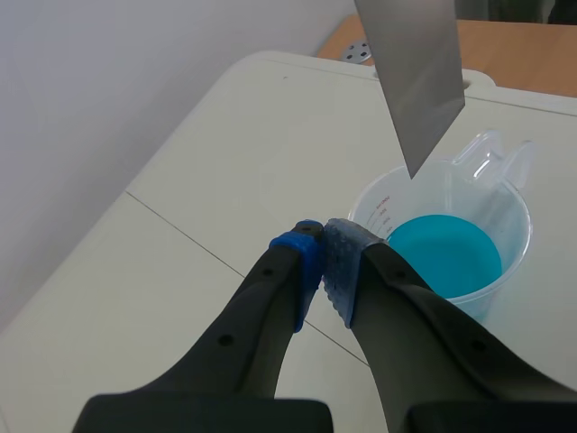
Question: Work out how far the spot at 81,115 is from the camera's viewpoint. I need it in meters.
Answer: 0.517m

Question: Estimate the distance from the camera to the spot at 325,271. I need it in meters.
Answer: 0.121m

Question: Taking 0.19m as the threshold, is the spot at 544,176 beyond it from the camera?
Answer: yes

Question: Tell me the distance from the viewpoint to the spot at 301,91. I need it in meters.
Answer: 0.420m

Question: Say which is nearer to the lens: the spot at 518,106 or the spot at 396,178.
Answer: the spot at 396,178

